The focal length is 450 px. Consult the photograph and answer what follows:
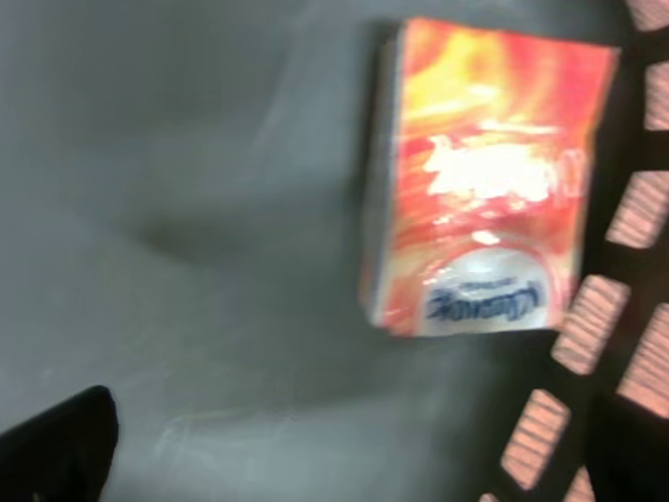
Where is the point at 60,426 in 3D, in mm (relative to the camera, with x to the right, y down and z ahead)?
(-47, 30, 78)

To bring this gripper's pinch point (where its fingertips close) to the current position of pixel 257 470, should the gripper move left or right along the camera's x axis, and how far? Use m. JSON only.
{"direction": "left", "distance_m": 0.026}

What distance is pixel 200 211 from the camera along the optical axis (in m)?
0.129

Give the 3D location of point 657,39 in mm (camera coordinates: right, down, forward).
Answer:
(82, -54, 112)

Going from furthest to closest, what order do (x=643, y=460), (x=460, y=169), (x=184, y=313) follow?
(x=184, y=313) > (x=460, y=169) > (x=643, y=460)

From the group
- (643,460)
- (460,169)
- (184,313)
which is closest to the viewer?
(643,460)

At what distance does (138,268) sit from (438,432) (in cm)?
10.9

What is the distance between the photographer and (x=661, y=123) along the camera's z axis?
11.7 centimetres

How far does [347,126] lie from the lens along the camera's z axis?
129 mm

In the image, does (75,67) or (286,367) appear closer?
(75,67)

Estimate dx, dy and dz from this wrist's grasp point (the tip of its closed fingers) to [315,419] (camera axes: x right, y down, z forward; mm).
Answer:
(-7, 20, 51)

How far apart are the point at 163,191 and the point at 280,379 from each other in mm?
67

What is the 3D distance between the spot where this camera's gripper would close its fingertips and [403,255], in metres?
0.040

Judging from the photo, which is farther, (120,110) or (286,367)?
(286,367)

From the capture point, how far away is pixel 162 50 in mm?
120

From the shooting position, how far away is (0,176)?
0.399 feet

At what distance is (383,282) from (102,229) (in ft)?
0.262

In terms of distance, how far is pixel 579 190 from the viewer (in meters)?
0.113

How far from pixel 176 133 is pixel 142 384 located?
0.075 metres

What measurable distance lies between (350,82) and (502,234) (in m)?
0.059

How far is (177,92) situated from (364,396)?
0.350 ft

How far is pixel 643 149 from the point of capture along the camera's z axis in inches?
4.78

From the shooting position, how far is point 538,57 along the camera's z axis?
10.7 cm

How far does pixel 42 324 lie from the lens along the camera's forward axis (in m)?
0.131

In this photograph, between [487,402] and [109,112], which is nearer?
[109,112]

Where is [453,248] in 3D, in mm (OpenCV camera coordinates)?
(30, -1, 112)

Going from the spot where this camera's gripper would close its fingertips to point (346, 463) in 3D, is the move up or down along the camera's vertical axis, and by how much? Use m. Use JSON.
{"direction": "down", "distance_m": 0.037}
